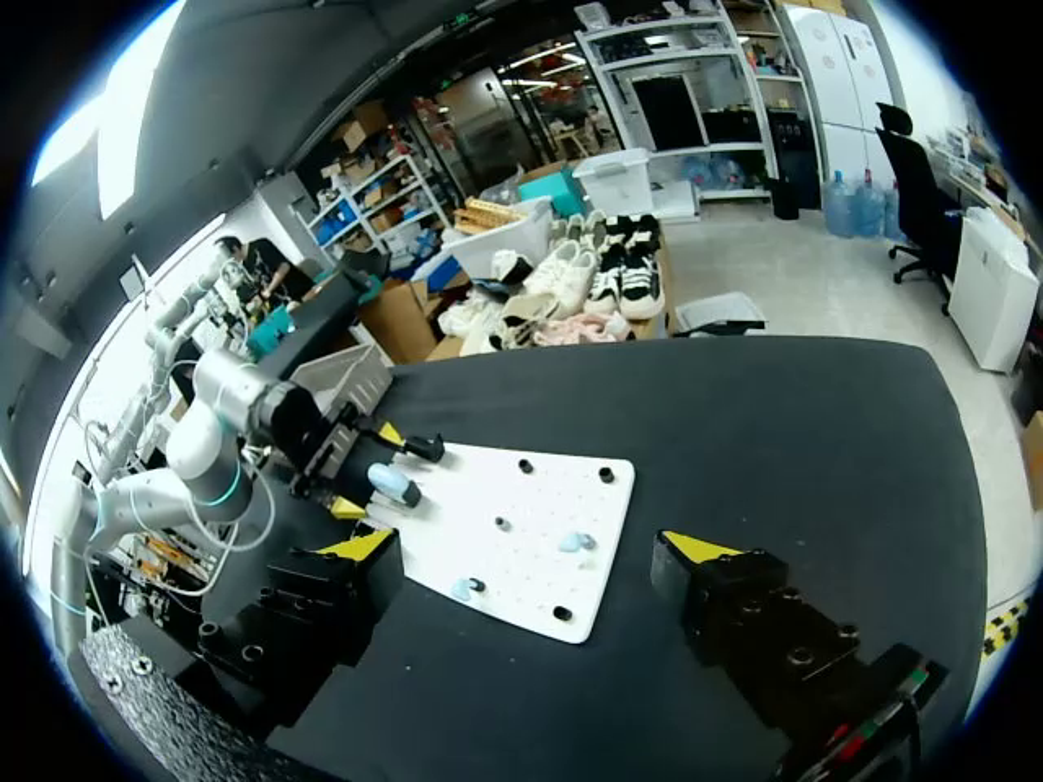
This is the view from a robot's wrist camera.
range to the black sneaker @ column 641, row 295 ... 30.8 inches.
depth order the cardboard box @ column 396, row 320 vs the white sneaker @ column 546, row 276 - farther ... The cardboard box.
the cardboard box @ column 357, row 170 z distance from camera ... 113.2 inches.
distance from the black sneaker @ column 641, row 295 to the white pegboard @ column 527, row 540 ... 27.4 inches.
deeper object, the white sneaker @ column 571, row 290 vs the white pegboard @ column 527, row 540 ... The white sneaker.
